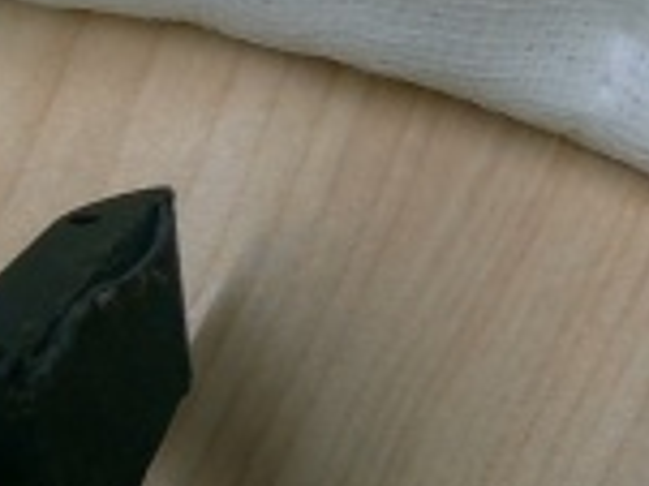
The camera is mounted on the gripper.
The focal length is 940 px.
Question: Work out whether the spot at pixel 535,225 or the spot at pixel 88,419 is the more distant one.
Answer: The spot at pixel 535,225 is more distant.

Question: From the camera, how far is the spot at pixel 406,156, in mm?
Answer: Roughly 112 mm.

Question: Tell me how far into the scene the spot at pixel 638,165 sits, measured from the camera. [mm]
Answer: Close to 108 mm.

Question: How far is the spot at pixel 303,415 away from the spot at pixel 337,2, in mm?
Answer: Best guess: 50 mm.

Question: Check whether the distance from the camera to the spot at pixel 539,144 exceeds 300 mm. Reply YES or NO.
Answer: NO

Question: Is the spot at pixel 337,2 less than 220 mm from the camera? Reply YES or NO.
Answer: YES

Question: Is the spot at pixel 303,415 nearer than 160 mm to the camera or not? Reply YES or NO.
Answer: YES

